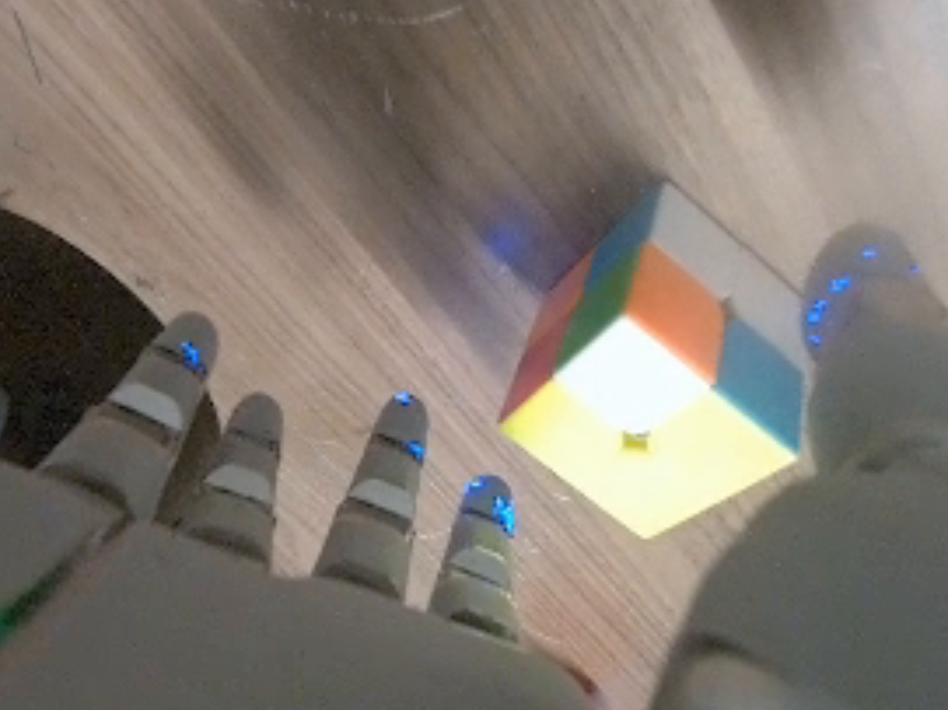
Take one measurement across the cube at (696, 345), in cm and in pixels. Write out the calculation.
True size ≈ 6.6 cm
Edges: (574, 488), (764, 268)
Size in the image = √((764 - 574)² + (488 - 268)²) = 291 px
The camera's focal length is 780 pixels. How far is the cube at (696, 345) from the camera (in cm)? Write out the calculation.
Depth = focal length × true size / size in the image = 780 × 6.6 / 291 = 17.7 cm
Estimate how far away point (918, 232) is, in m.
0.173
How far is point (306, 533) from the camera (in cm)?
36.3
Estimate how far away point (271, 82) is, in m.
0.208
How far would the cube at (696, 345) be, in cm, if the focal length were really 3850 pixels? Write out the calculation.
Depth = focal length × true size / size in the image = 3850 × 6.6 / 291 = 87.3 cm
